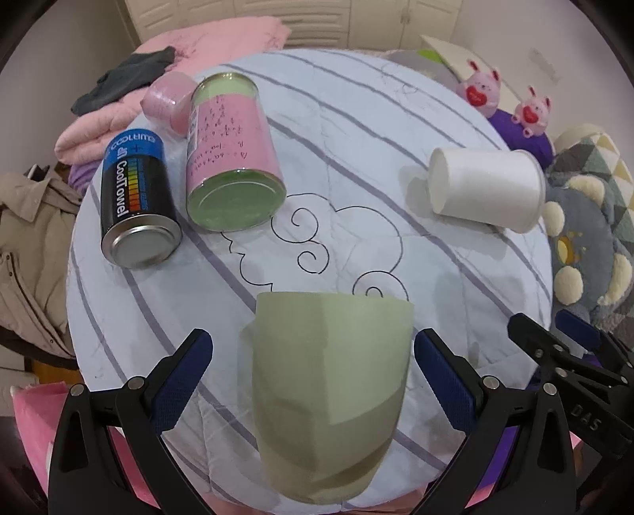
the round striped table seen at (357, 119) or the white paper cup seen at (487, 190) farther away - The round striped table.
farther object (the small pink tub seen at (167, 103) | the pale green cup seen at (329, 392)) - The small pink tub.
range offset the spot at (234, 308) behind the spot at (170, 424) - 9.3 cm.
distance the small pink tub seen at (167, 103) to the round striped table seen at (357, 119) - 19.1 cm.
